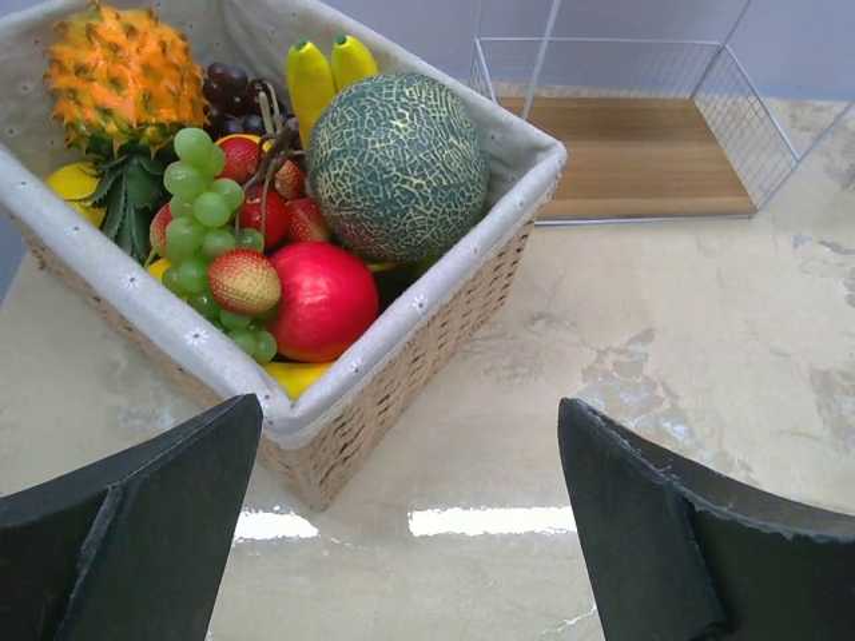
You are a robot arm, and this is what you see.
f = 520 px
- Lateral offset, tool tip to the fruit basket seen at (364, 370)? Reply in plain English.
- For the fruit basket seen at (364, 370): 26 millimeters left.
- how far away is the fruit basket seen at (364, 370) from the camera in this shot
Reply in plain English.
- 249 millimeters, roughly.
